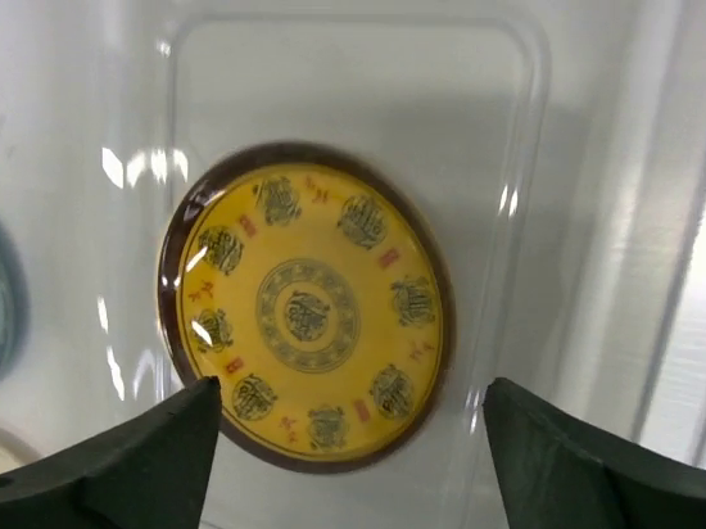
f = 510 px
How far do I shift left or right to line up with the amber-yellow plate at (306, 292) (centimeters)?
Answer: Left by 2.3 cm
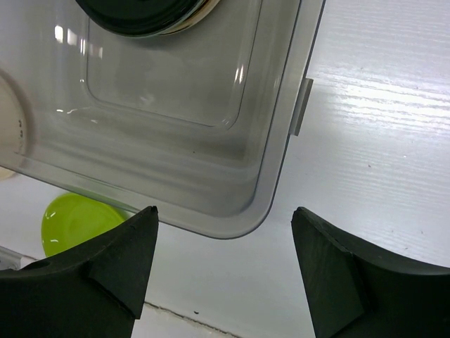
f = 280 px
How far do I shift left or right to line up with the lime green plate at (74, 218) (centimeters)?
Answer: Left by 19.9 cm
